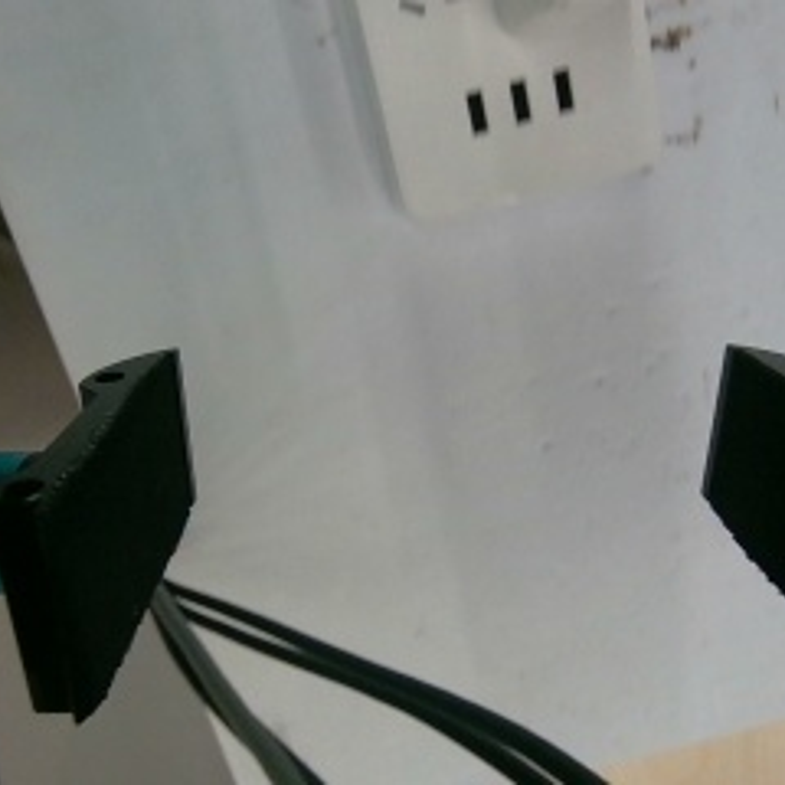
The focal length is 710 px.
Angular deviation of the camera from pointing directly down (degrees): 18°
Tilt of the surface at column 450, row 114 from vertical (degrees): 89°
